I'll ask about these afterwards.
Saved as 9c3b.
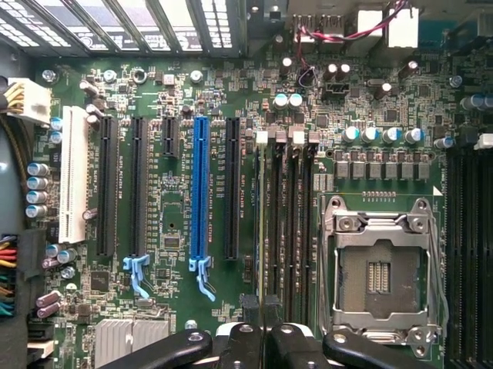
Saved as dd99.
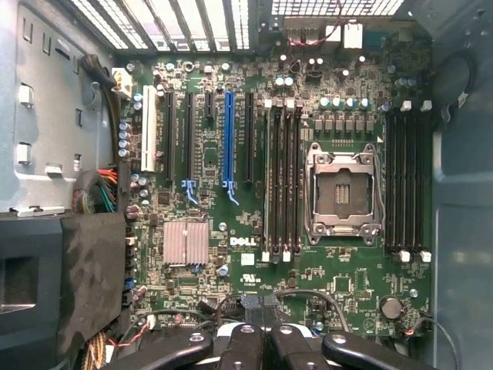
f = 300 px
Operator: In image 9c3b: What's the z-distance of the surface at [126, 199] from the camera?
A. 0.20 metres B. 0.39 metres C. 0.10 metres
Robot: A. 0.20 metres
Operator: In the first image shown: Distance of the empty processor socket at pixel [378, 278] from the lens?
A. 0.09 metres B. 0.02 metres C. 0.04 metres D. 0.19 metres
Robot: D. 0.19 metres
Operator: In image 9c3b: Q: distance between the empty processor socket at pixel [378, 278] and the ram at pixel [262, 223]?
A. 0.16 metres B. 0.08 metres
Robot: B. 0.08 metres
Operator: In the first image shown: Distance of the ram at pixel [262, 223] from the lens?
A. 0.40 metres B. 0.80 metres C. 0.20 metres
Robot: C. 0.20 metres
